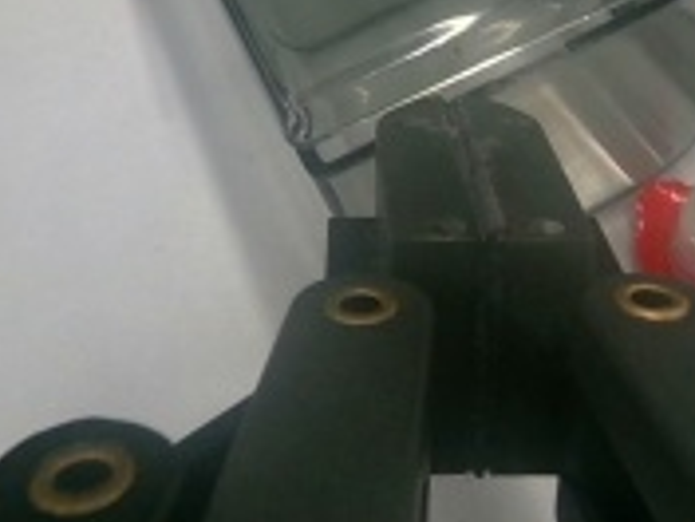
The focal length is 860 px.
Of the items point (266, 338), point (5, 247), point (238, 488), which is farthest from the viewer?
point (5, 247)

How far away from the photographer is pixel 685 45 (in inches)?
4.71

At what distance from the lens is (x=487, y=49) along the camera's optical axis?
0.325 ft

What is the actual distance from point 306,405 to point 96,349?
0.096m

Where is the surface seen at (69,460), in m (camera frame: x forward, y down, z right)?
(0.063, 0.014, -0.019)

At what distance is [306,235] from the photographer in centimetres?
15.0

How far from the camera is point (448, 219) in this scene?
8.1 centimetres

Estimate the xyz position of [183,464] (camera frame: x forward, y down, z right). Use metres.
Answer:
(0.063, 0.014, -0.012)

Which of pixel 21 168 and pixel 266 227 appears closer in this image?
pixel 266 227

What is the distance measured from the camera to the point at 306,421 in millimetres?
63

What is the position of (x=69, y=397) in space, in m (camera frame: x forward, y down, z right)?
(0.148, 0.022, -0.046)

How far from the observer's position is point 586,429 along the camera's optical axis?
0.248 ft

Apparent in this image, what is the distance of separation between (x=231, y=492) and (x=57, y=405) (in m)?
0.100

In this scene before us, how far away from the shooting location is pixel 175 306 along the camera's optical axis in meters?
0.152

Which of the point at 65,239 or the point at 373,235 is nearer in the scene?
the point at 373,235

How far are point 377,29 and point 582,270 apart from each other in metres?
0.101

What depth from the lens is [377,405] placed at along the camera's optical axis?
0.064 m

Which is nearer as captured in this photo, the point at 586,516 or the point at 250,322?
the point at 586,516

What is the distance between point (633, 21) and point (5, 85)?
5.41 inches

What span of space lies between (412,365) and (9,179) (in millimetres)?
132

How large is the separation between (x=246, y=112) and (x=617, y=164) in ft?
0.238

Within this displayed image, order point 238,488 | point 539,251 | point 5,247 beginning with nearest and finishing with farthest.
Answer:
point 238,488, point 539,251, point 5,247

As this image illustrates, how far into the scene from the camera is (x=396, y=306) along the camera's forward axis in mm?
75
